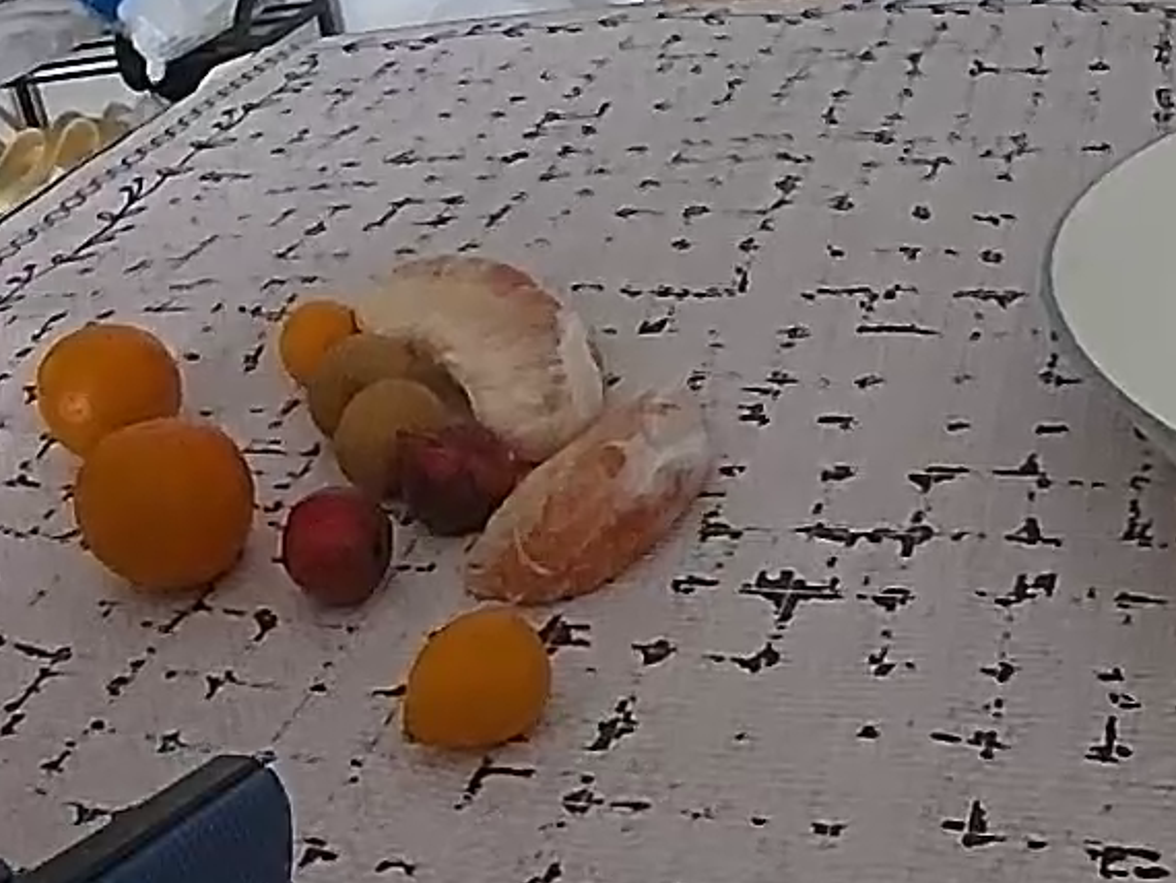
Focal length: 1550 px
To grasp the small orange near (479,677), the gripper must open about 2.7 centimetres.
